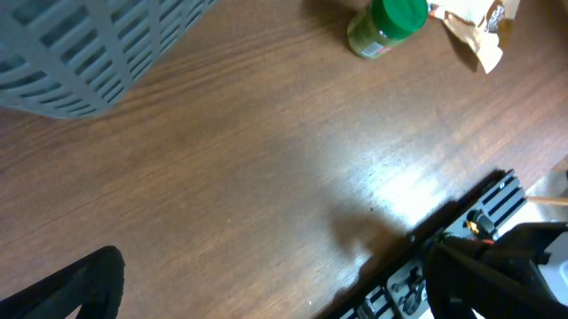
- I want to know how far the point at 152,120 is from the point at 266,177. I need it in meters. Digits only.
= 0.144
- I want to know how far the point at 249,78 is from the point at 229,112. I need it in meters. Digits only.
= 0.051
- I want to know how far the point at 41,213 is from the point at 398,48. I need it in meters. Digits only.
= 0.490
